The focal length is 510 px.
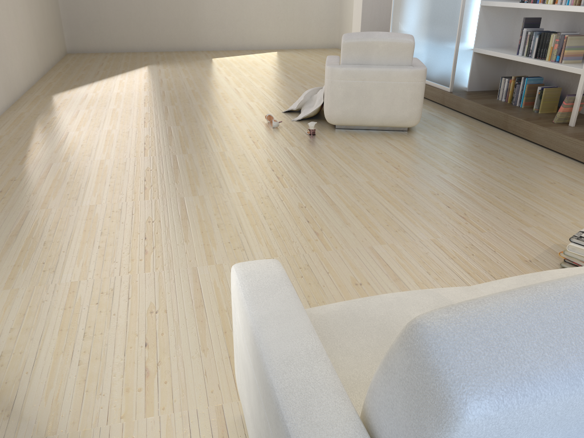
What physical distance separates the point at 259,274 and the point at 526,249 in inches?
73.5

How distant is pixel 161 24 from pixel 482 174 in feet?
26.2

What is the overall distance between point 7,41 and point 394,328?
19.3 ft

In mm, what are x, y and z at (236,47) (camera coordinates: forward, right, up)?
(10267, -1117, 3479)

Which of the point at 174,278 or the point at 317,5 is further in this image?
the point at 317,5

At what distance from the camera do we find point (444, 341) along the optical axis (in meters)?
0.64

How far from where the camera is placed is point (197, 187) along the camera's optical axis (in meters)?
3.36

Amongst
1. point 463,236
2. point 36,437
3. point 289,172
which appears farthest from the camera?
point 289,172

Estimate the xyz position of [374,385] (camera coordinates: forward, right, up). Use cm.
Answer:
(83, 14, -27)

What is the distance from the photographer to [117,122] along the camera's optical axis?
4.87m

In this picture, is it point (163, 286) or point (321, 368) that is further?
point (163, 286)

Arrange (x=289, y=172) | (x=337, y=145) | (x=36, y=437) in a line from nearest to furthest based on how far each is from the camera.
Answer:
1. (x=36, y=437)
2. (x=289, y=172)
3. (x=337, y=145)

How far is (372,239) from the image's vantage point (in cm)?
270

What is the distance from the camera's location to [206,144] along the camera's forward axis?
168 inches

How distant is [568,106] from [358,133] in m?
1.77

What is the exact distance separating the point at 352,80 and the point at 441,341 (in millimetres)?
4070

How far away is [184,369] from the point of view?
178 centimetres

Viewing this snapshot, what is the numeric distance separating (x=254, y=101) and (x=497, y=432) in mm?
5483

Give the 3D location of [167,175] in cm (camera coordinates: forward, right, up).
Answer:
(355, -87, 30)

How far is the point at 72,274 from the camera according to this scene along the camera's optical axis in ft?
7.68

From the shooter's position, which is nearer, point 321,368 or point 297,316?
point 321,368

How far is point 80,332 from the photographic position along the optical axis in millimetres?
1955

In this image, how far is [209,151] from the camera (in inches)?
161
